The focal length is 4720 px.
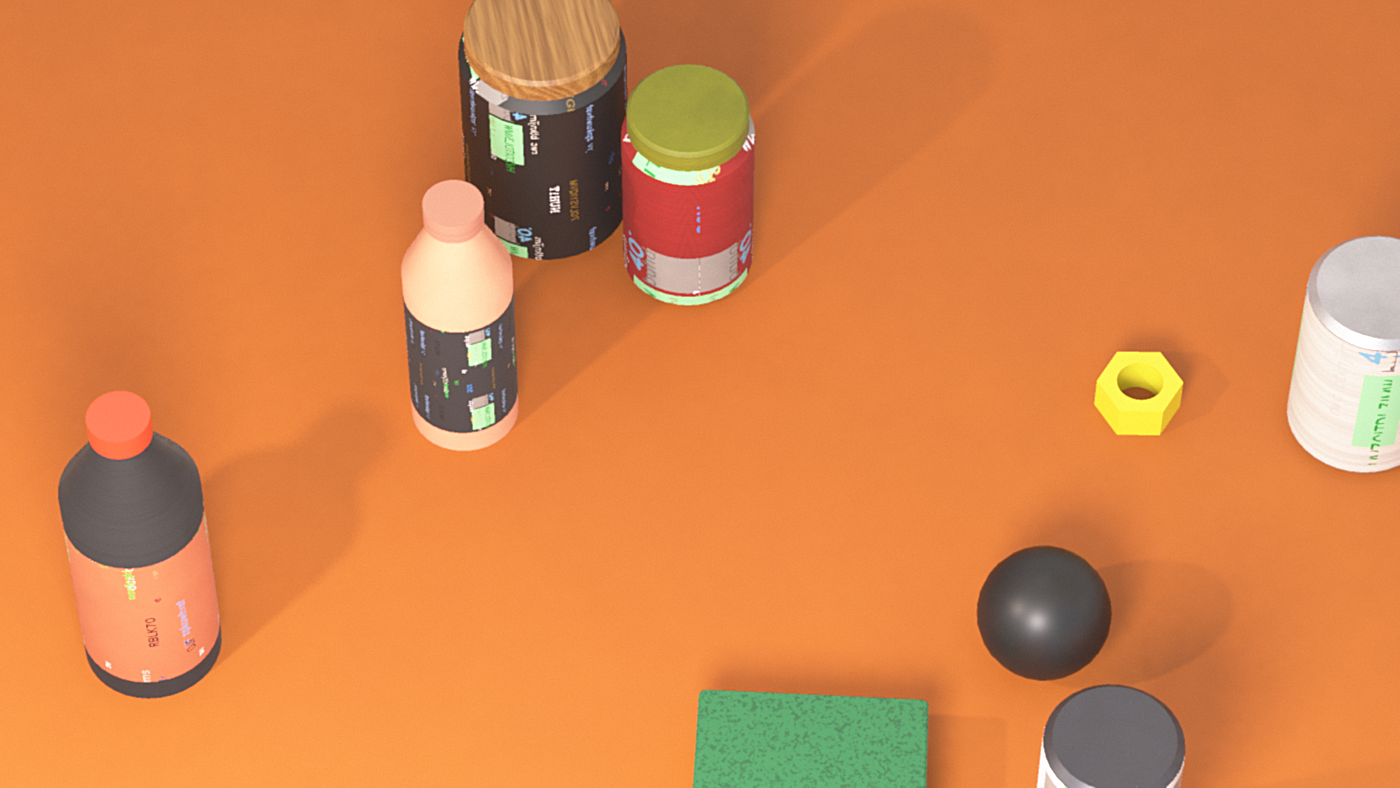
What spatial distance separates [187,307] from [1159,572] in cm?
53.1

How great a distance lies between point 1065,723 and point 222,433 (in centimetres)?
50.5

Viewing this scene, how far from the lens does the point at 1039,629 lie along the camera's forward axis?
230.3 cm

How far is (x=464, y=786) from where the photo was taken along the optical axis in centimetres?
231.3

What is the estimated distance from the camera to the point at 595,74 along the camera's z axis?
2.41m

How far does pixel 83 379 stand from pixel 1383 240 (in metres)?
0.68

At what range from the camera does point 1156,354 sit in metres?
2.45

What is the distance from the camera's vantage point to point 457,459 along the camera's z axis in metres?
2.43

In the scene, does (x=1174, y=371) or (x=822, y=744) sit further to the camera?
(x=1174, y=371)

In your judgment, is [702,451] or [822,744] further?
[702,451]

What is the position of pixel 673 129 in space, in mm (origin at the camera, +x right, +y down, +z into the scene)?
(-14, -135, 2406)

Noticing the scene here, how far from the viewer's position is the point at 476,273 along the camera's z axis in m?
2.34

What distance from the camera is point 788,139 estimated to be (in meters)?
2.57

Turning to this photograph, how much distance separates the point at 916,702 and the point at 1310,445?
0.900ft

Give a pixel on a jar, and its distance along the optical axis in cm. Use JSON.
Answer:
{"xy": [544, 121], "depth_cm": 241.7}

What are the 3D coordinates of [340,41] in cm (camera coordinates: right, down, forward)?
(-19.8, -19.5, 260.8)

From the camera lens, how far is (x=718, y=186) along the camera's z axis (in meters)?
2.42

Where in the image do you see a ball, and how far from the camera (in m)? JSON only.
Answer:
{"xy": [1044, 613], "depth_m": 2.302}
